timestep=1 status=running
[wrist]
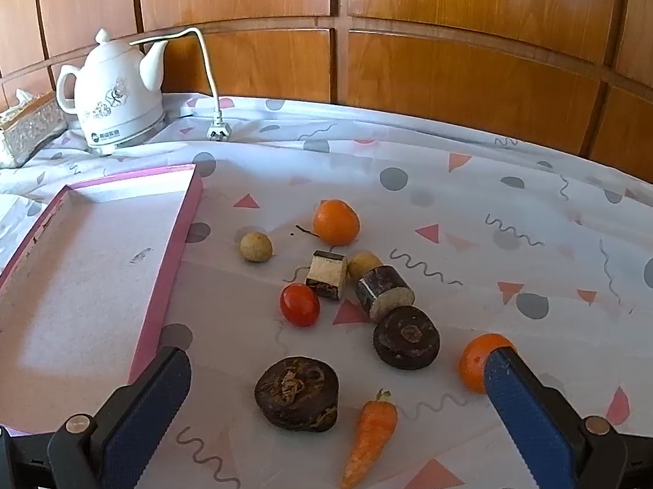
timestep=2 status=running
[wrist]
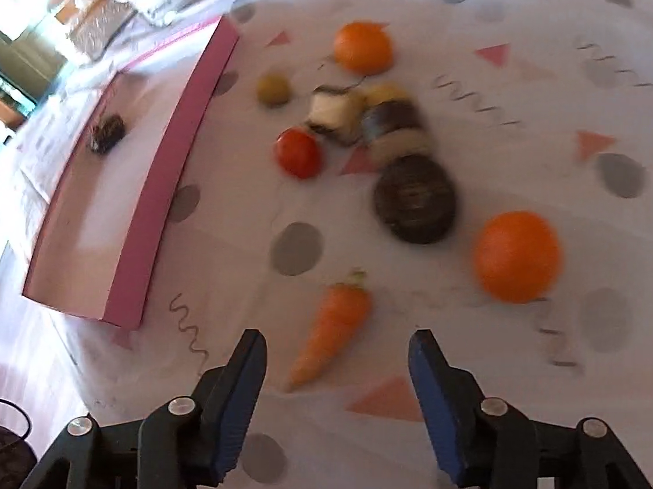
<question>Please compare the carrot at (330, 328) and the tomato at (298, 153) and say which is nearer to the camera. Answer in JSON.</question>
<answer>{"estimate": "carrot"}</answer>
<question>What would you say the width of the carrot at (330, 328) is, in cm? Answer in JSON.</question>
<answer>{"estimate_cm": 1.9}</answer>
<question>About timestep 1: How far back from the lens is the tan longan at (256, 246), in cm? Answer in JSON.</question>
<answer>{"estimate_cm": 28.5}</answer>
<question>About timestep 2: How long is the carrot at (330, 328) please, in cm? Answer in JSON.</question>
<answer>{"estimate_cm": 6.2}</answer>
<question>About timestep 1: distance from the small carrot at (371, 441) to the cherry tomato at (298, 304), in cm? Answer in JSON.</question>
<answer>{"estimate_cm": 10.3}</answer>
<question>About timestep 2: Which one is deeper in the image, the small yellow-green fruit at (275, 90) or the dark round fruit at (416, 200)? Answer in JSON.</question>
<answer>{"estimate": "small yellow-green fruit"}</answer>
